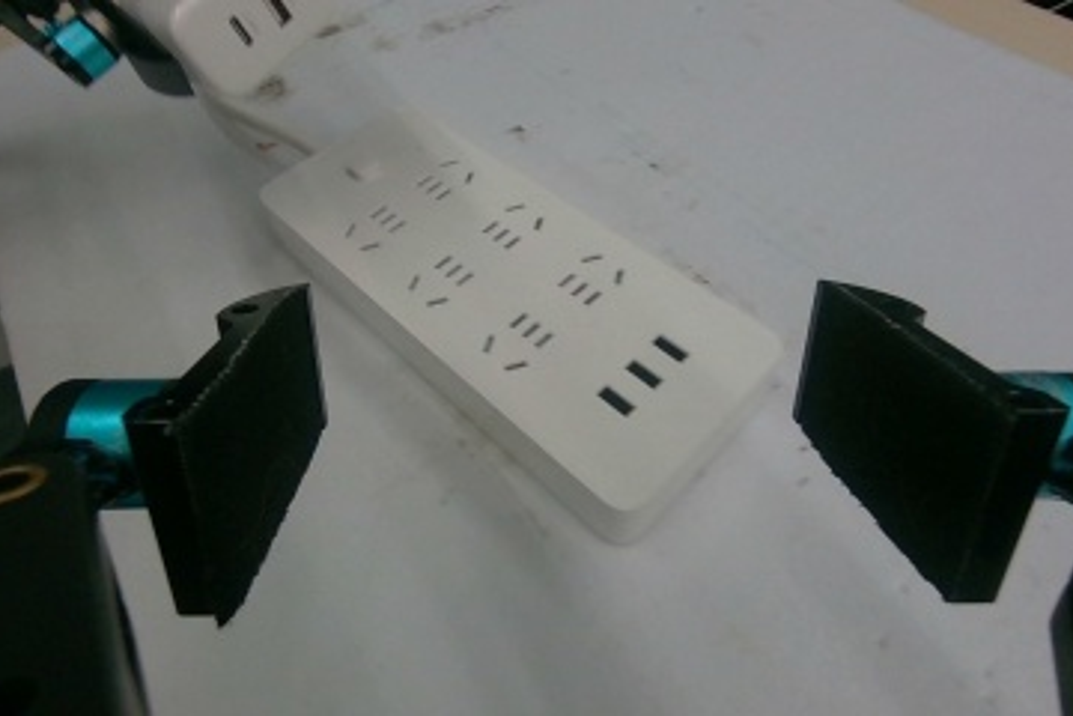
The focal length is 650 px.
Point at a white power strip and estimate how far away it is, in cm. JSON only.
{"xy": [591, 356], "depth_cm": 22.0}
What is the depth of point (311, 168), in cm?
29.0
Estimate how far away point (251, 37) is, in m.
0.18
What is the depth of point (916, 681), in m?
0.18
